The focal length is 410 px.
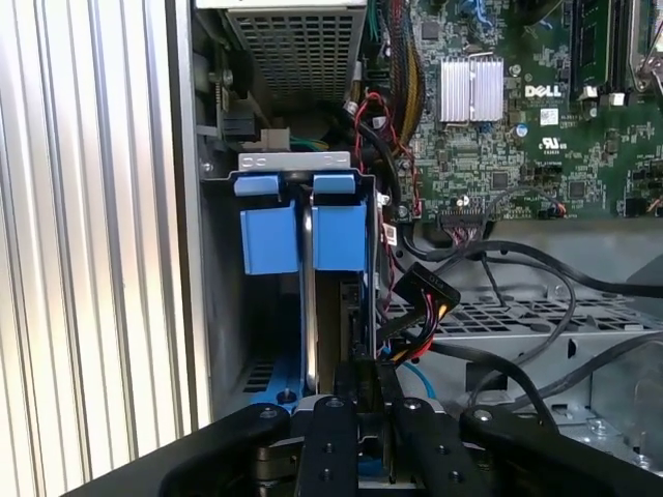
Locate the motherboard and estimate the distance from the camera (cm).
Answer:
(497, 155), 29.9 cm

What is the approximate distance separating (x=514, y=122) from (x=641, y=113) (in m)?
0.098

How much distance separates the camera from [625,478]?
0.233 feet

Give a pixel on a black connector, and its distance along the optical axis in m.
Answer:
(425, 295), 0.172 m

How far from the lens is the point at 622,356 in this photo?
20.9cm

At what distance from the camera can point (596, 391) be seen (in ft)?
0.751

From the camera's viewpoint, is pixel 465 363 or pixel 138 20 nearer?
pixel 465 363

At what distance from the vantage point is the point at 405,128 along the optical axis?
0.241m

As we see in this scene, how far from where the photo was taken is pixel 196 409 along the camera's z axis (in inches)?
6.32

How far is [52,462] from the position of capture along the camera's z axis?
32.6cm

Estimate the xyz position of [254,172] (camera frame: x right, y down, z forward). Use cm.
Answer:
(-3.0, -3.3, 16.3)

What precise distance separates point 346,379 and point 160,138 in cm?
25.9

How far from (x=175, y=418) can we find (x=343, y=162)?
10.58 inches

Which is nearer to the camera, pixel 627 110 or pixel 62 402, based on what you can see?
pixel 627 110

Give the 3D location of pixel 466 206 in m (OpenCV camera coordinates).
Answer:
(0.100, -0.035, 0.302)

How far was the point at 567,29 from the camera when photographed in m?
0.290

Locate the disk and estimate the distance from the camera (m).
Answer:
(339, 233), 0.165 m

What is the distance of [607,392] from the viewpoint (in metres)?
0.219

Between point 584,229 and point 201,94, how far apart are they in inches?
11.80

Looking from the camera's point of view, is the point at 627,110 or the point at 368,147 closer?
the point at 368,147
